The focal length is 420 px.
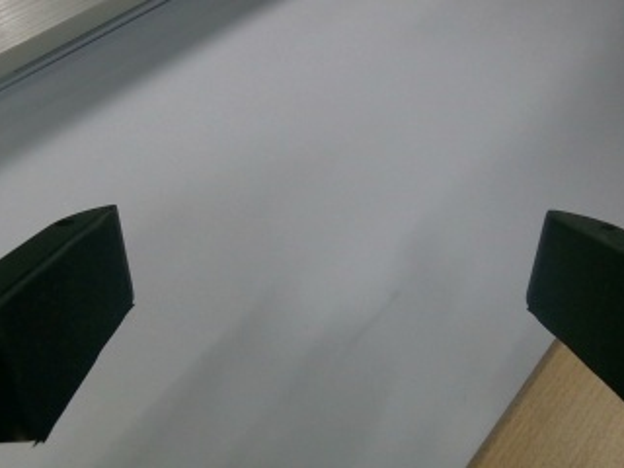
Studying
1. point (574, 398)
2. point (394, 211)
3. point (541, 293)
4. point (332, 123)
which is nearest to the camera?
point (541, 293)

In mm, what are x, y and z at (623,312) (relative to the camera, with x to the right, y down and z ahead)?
(51, 13, 70)

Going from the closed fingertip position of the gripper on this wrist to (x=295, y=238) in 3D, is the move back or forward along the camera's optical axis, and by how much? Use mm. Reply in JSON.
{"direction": "forward", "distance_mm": 40}

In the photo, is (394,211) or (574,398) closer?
(574,398)

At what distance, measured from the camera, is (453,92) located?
19.3cm

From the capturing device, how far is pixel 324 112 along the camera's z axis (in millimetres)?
186

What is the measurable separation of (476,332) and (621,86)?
5.77 inches

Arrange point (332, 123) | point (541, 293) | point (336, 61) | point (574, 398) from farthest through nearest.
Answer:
point (336, 61)
point (332, 123)
point (574, 398)
point (541, 293)

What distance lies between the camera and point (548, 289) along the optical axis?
8.7 cm

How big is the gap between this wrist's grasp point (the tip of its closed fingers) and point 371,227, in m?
0.05

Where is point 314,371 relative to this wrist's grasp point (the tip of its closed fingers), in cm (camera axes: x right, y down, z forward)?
(-0.6, 3.9, 1.5)

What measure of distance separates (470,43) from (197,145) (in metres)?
0.14

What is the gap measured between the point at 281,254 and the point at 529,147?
4.44 inches

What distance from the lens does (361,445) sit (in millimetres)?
117

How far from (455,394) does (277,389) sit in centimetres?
5.2

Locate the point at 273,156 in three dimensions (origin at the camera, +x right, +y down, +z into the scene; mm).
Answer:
(-16, -31, 172)

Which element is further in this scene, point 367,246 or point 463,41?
point 463,41

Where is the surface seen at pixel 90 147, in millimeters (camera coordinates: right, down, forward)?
(-93, -36, 174)

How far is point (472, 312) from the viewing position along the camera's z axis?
138 millimetres

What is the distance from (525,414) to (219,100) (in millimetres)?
166

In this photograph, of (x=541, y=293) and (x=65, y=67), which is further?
(x=65, y=67)

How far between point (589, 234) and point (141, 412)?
0.12m

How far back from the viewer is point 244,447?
0.380 ft

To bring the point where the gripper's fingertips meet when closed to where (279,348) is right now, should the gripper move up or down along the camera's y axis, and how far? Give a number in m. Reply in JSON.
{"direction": "down", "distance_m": 0.033}

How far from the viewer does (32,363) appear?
2.51 inches

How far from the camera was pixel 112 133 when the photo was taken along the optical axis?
0.18m

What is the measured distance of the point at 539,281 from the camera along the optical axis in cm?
8.9
